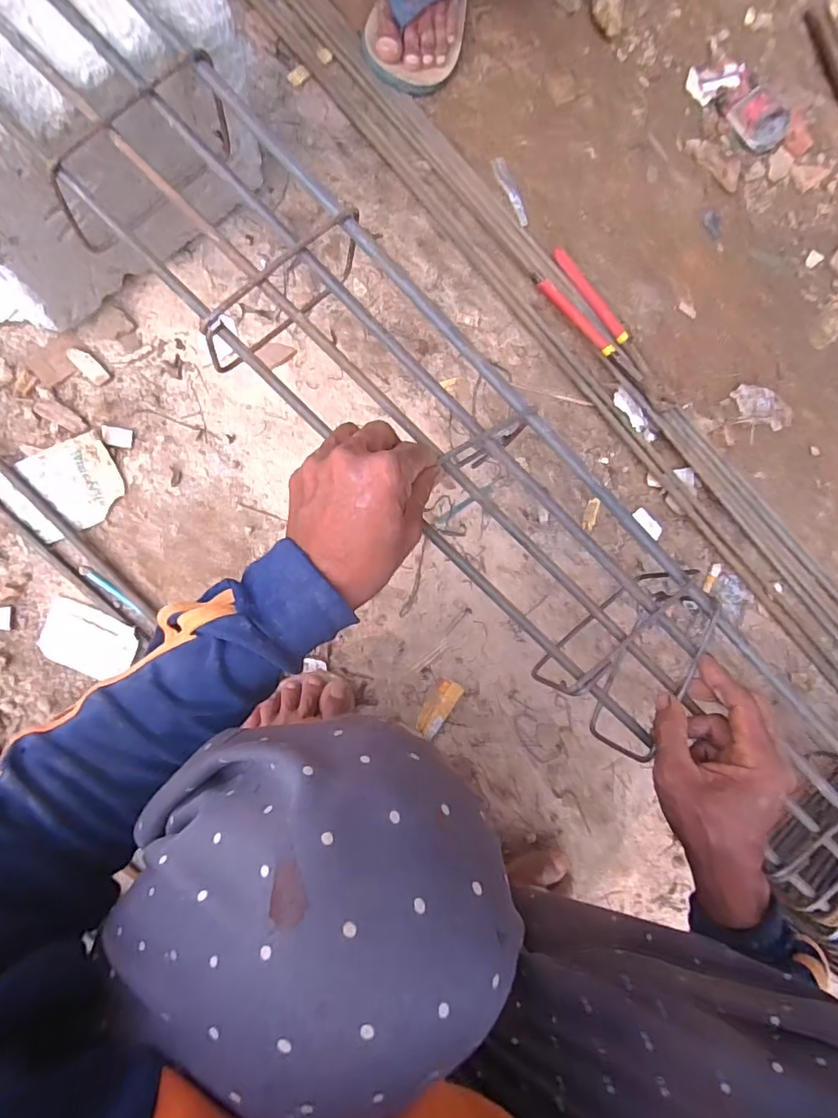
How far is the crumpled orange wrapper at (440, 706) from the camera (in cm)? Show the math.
Opposite edges: (454, 681), (420, 734)
Actual span ≈ 7.0 cm
Apparent span = √((454 − 420)² + (734 − 681)²) = 63 px
Focal length ≈ 540 px
Depth = focal length × actual span / apparent span = 540 × 7.0 / 63 = 60.0 cm
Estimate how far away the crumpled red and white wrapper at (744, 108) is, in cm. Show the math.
Opposite edges: (692, 67), (779, 146)
Actual span ≈ 14.7 cm
Apparent span = √((779 − 692)² + (146 − 67)²) = 118 px
Depth = focal length × actual span / apparent span = 540 × 14.7 / 118 = 67.3 cm
